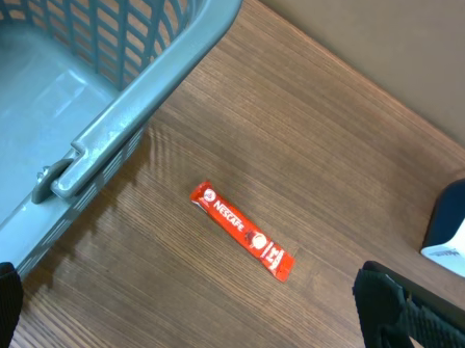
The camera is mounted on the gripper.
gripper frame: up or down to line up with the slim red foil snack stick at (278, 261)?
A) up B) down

B

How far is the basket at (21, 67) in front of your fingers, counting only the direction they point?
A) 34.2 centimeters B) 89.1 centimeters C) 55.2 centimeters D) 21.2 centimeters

A

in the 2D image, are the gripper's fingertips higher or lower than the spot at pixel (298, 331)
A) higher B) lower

A

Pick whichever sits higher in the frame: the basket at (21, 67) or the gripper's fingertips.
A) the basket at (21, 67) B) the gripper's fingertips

A

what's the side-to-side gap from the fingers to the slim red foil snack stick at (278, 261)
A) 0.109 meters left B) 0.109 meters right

B

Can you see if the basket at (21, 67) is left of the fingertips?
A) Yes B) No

A

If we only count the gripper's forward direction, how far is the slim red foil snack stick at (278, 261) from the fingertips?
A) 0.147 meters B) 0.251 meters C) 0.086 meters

B

